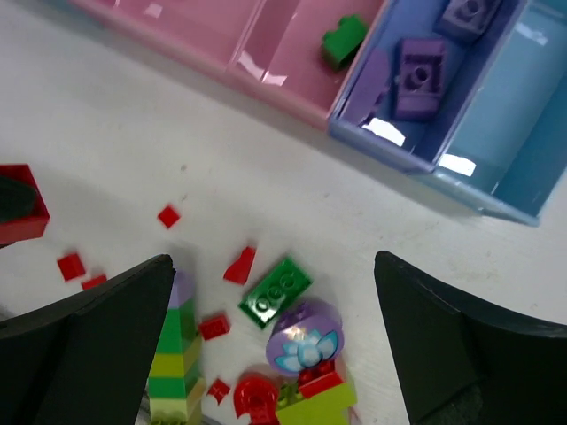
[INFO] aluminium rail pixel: no aluminium rail in this image
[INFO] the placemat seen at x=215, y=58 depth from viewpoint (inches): can't see any placemat
[INFO] pink bin (x, y): x=292, y=62
